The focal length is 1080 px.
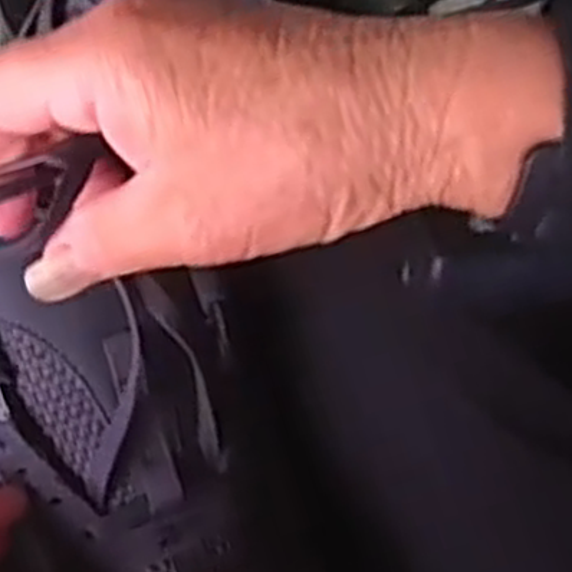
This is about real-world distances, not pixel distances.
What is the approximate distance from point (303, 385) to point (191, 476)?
0.063 metres

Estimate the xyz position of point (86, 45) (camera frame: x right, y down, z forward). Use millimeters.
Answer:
(-46, -56, 251)

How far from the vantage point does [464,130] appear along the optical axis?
0.241 meters

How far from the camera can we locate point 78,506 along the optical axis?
32.7 cm

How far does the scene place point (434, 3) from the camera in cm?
87.0

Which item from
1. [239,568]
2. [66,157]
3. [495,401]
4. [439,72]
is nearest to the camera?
[439,72]

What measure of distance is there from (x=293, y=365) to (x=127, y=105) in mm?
153

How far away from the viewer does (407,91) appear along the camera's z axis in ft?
0.794

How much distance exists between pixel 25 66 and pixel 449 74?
0.102m

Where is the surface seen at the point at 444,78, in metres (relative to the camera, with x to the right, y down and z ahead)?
(0.035, -0.045, 0.242)

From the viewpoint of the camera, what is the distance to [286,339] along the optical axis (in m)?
0.379

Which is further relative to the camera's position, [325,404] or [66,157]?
[325,404]

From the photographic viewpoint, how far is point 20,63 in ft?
0.863

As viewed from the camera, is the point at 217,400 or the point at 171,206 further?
the point at 217,400

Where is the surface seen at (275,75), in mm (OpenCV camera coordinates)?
(-3, -47, 245)

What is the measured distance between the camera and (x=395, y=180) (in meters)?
0.249

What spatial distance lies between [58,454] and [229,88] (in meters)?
0.136

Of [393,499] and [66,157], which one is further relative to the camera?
[393,499]

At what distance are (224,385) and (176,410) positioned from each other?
0.019 meters

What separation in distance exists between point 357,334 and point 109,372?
0.091 m

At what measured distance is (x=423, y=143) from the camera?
243 mm

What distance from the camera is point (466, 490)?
0.380m

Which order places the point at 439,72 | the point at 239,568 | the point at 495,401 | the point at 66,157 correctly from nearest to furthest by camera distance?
the point at 439,72 → the point at 66,157 → the point at 239,568 → the point at 495,401
